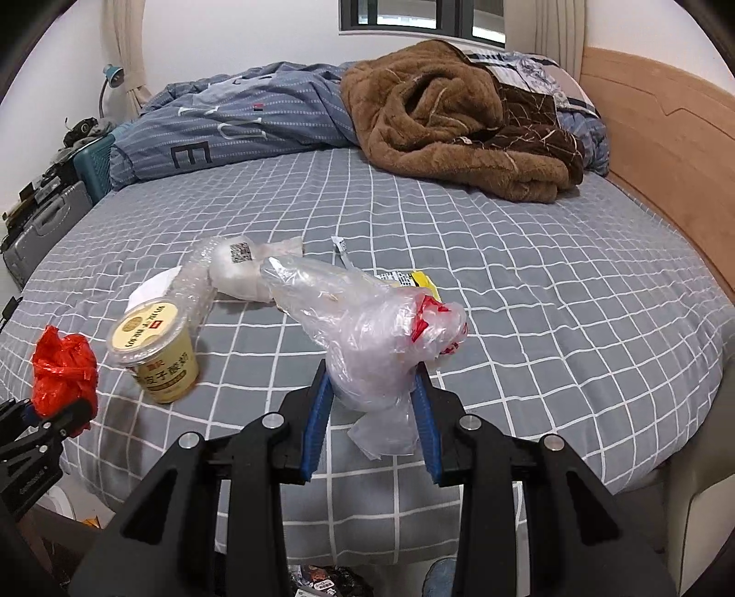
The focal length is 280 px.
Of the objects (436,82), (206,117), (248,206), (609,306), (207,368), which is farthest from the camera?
(206,117)

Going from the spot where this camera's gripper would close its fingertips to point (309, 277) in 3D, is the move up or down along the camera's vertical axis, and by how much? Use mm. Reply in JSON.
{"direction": "up", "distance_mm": 46}

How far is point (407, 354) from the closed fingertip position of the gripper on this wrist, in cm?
3.9

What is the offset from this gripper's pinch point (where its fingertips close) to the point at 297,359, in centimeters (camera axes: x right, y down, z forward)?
(-7.0, 1.8, 11.3)

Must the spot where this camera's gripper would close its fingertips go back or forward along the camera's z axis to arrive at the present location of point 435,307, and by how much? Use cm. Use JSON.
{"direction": "back", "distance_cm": 2.5}

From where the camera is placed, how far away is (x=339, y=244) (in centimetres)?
34.1

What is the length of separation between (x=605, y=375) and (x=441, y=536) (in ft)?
0.738

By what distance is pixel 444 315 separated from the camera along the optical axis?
0.103 metres

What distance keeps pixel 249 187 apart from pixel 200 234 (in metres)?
0.226

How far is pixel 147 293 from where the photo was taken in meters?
0.281

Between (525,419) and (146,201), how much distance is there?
0.956 metres

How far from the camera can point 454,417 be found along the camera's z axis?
0.258ft

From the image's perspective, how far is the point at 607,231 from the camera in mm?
440

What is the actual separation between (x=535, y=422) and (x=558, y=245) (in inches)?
12.02

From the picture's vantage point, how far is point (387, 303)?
0.100 meters

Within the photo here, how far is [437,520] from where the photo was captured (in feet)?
0.500

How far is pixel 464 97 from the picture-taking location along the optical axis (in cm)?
53.7

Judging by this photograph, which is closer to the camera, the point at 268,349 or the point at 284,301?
the point at 284,301

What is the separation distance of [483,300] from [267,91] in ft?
2.812

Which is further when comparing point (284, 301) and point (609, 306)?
point (609, 306)

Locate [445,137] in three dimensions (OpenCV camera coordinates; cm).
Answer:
(16.5, -37.7, 56.9)

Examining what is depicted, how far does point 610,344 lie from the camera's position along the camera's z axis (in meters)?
0.242

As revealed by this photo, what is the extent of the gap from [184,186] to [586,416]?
96.4 centimetres

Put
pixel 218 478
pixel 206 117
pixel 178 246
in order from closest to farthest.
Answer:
1. pixel 218 478
2. pixel 178 246
3. pixel 206 117

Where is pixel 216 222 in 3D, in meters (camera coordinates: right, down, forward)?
(-0.287, -0.139, 0.442)

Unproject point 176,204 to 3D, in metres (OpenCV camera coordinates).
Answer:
(-0.480, -0.228, 0.533)
